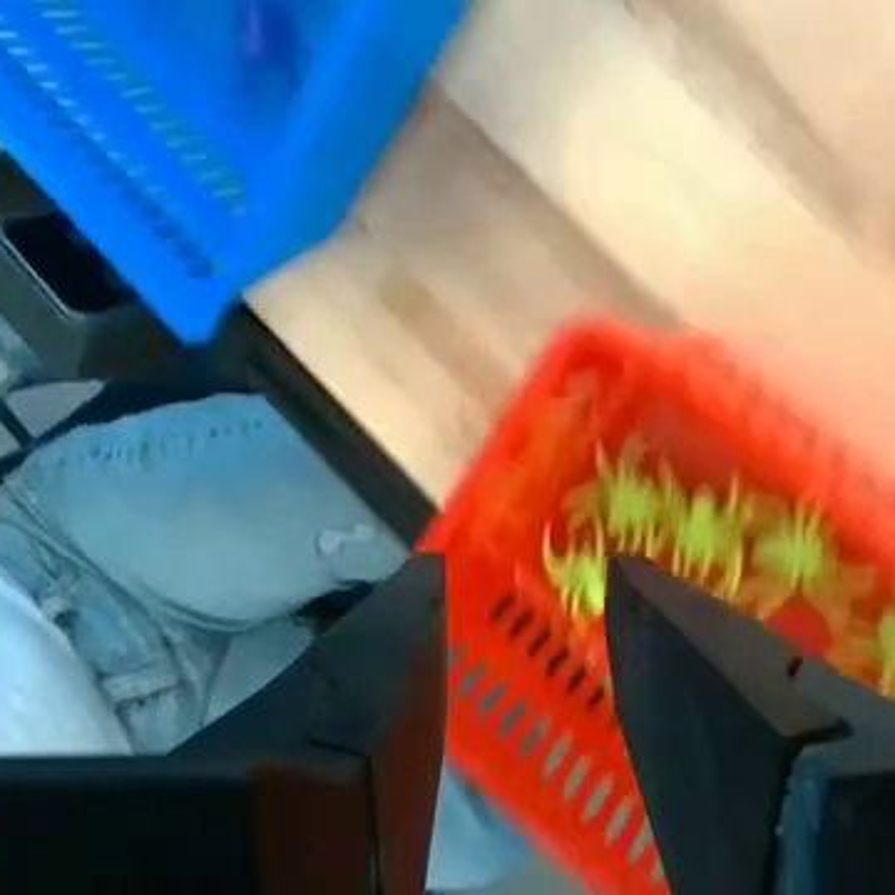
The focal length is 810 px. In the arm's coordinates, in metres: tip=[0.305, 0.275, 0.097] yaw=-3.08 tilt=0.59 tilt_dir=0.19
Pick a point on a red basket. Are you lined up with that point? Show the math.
Red basket: at (607, 389)
Spot straight below the gripper: (737, 387)
Offset right in the image ≈ -0.021 m
Offset up in the image ≈ 0.002 m
Image right, in the arm's axes = (cos(yaw), sin(yaw)) = (cos(-3.08), sin(-3.08)) = (-0.998, -0.062)
Image up, in the arm's axes = (-sin(yaw), cos(yaw)) = (0.062, -0.998)
Move = offset right × image right + offset up × image up = -0.021 × (-0.998, -0.062) + 0.002 × (0.062, -0.998) = (0.021, -0.001) m
New position = tip + move = (0.305, 0.275) + (0.021, -0.001) = (0.326, 0.274) m
Distance to move = √(0.021² + (-0.001)²) = 0.021 m
Lined up (within 0.02 m)? 0.021 ≥ 0.02, so no
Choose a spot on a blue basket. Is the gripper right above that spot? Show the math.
Blue basket: at (200, 115)
Spot straight below the gripper: (737, 387)
Offset right in the image ≈ -0.164 m
Offset up in the image ≈ 0.052 m
Image right, in the arm's axes = (cos(yaw), sin(yaw)) = (cos(-3.08), sin(-3.08)) = (-0.998, -0.062)
Image up, in the arm's axes = (-sin(yaw), cos(yaw)) = (0.062, -0.998)
Move = offset right × image right + offset up × image up = -0.164 × (-0.998, -0.062) + 0.052 × (0.062, -0.998) = (0.167, -0.042) m
New position = tip + move = (0.305, 0.275) + (0.167, -0.042) = (0.472, 0.233) m
Distance to move = √(0.167² + (-0.042)²) = 0.172 m
Lined up (within 0.02 m)? 0.172 ≥ 0.02, so no
